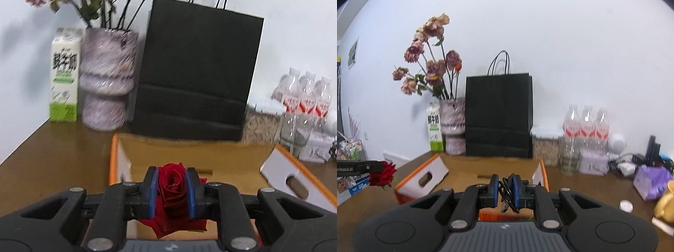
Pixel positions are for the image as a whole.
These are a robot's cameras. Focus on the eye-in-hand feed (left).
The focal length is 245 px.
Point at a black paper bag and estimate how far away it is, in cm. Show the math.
Position in the image: (197, 71)
Opposite edges: (141, 64), (250, 85)
Apparent size = sqrt((250 - 141)**2 + (85 - 64)**2) = 111 px
True size ~ 25.1 cm
Distance from the camera = focal length * true size / apparent size = 245 * 25.1 / 111 = 55.4 cm
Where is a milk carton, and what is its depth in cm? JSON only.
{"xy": [65, 77], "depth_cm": 54.4}
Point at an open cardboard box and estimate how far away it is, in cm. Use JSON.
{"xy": [201, 156], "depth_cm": 45.6}
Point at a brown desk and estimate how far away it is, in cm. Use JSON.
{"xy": [50, 156], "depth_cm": 42.9}
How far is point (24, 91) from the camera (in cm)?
65.2
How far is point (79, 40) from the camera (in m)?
0.533
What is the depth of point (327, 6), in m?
0.576
